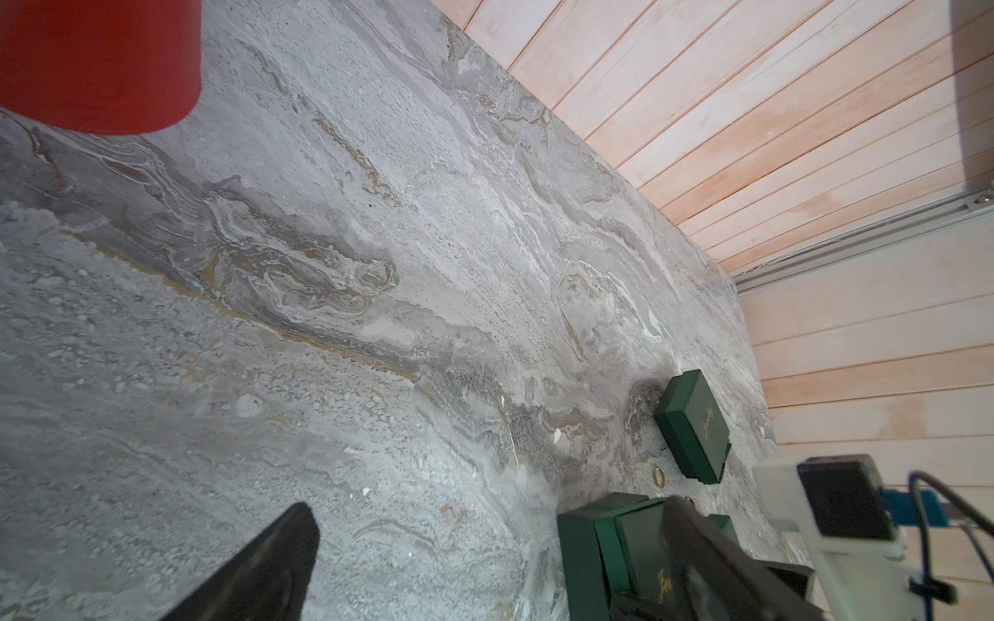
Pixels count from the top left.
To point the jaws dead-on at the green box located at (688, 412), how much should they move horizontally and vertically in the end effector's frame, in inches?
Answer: right 8.2 in, down 6.2 in
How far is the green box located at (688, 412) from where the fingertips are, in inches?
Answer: approx 13.5 in
